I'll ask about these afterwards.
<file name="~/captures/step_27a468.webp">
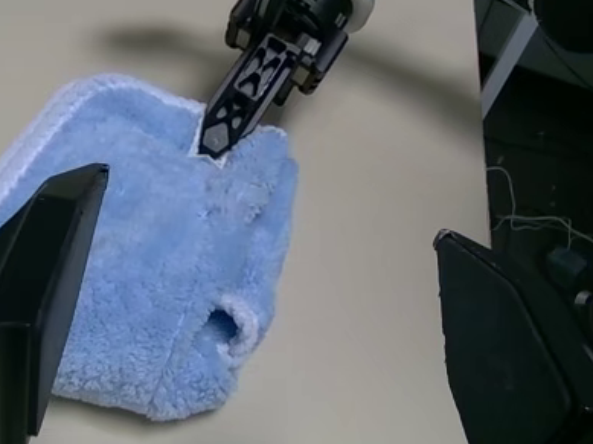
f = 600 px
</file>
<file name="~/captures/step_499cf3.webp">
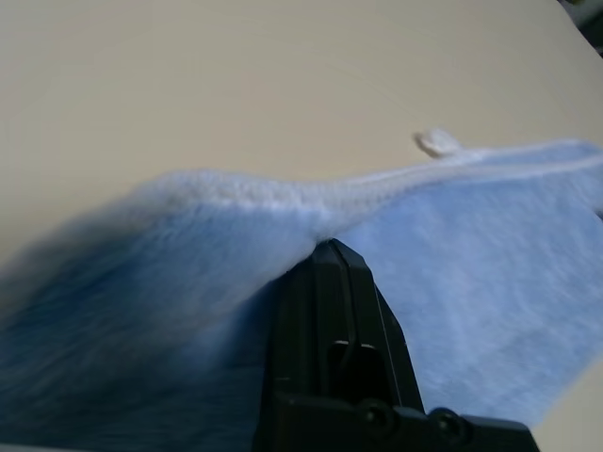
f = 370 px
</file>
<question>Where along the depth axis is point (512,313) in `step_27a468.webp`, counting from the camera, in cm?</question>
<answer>approximately 10.0cm</answer>
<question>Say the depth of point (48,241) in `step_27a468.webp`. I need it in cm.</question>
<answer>approximately 8.5cm</answer>
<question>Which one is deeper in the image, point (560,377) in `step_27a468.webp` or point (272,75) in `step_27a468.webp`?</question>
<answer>point (272,75) in `step_27a468.webp`</answer>
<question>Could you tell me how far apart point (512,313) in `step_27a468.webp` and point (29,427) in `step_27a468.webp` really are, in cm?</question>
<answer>approximately 7.4cm</answer>
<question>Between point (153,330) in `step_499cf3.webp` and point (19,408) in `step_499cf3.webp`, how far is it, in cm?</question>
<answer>approximately 3.5cm</answer>
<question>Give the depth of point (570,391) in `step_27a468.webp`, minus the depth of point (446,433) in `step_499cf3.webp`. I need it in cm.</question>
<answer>2.2cm</answer>
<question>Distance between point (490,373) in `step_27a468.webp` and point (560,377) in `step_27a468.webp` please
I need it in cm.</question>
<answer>approximately 1.7cm</answer>
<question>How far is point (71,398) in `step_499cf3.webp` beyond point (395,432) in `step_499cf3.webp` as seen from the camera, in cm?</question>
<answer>approximately 3.7cm</answer>
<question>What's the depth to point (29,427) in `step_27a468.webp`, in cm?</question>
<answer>approximately 7.9cm</answer>
